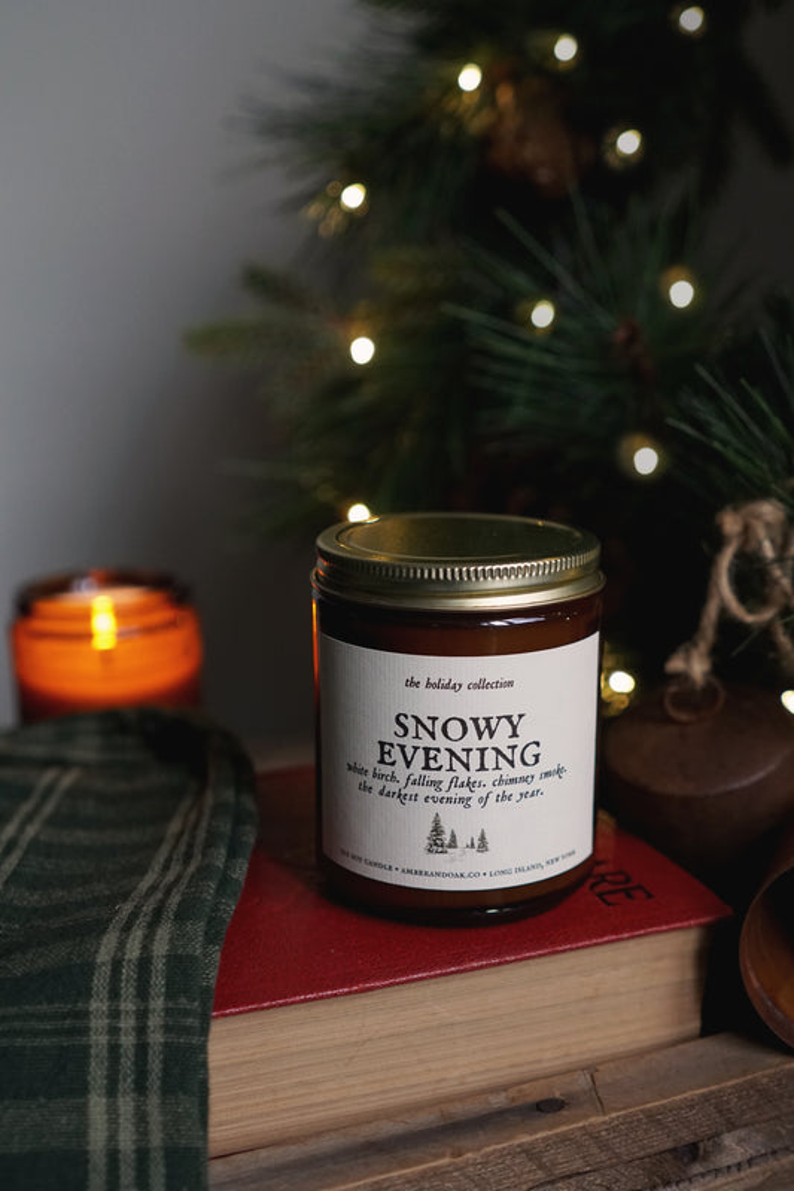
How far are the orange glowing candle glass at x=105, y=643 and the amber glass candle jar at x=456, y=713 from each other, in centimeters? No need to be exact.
About 22 centimeters, straight-line.
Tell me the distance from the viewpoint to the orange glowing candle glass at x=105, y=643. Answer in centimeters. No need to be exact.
61 centimeters.
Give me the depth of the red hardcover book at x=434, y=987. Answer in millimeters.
I'd estimate 434 millimeters.
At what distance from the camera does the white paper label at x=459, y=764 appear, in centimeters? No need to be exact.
That's 43 centimeters.
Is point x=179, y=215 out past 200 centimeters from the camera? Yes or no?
No
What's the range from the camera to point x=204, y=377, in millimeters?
I'd estimate 766 millimeters.
